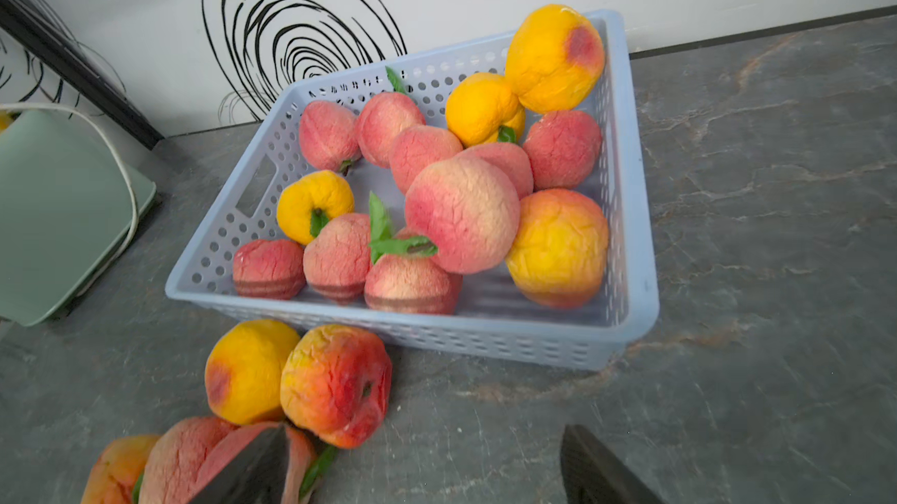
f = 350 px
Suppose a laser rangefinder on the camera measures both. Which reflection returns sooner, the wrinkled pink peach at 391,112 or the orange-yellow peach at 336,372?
the orange-yellow peach
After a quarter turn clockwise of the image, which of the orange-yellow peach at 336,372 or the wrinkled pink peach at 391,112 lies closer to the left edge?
the orange-yellow peach
